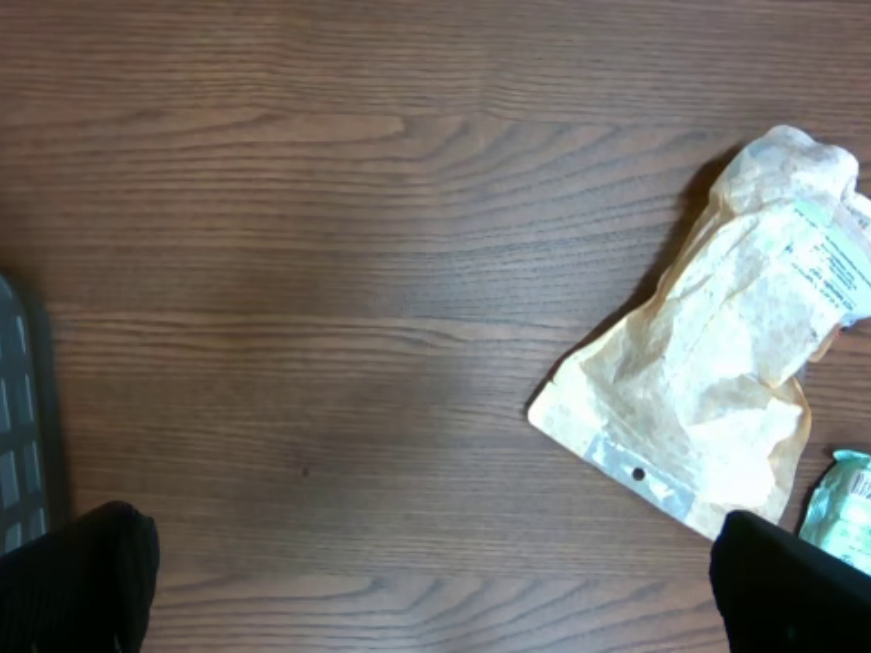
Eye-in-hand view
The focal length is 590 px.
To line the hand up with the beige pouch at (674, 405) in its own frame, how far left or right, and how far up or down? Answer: Right 13.8 cm / down 11.2 cm.
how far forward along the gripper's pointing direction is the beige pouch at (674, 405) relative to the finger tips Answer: 20.8 cm.
